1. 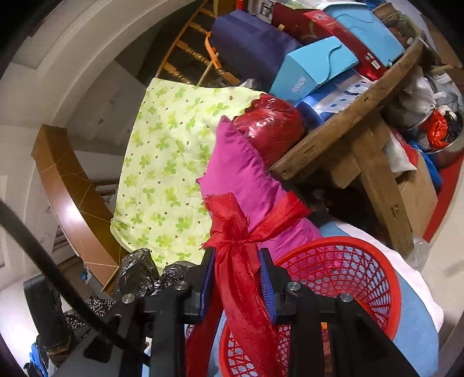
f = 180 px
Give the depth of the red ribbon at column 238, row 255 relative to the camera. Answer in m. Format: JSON {"estimate_m": 0.108}
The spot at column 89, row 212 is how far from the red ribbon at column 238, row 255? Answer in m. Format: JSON {"estimate_m": 1.576}
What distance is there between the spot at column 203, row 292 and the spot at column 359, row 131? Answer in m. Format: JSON {"estimate_m": 0.464}
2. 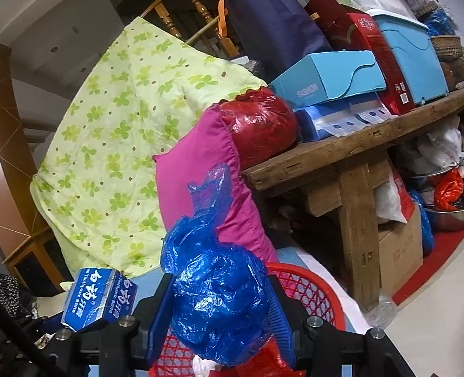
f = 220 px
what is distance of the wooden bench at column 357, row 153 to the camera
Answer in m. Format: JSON {"estimate_m": 0.409}
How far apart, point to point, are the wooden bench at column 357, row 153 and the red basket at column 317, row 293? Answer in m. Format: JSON {"estimate_m": 0.312}
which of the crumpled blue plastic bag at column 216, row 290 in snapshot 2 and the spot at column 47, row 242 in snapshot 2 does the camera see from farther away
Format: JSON {"estimate": "spot at column 47, row 242 in snapshot 2"}
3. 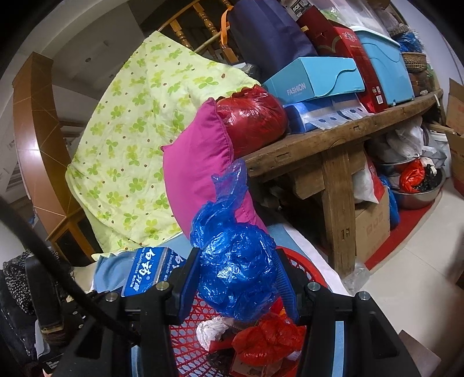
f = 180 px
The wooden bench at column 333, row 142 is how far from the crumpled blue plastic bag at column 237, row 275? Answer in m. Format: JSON {"estimate_m": 0.379}
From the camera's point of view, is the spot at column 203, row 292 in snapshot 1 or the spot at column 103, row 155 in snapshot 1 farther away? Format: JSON {"estimate": "spot at column 103, row 155 in snapshot 1"}
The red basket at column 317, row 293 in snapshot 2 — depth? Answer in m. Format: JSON {"estimate_m": 0.234}
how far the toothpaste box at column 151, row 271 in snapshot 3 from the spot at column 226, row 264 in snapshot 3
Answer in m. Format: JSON {"estimate_m": 0.142}
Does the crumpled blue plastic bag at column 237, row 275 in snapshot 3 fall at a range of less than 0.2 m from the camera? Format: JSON {"estimate": true}
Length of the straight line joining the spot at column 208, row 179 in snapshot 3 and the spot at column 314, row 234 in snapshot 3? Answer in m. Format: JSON {"estimate_m": 0.600}
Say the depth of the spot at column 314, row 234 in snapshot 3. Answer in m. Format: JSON {"estimate_m": 0.712}
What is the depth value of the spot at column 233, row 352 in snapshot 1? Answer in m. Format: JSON {"estimate_m": 0.187}
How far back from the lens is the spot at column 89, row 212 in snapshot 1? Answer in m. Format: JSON {"estimate_m": 1.115}
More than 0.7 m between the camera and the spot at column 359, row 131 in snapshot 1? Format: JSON {"estimate": false}
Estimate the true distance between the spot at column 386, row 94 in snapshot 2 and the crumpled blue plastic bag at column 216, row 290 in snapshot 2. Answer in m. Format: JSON {"estimate_m": 0.636}
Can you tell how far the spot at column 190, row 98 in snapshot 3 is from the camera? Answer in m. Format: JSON {"estimate_m": 0.581}
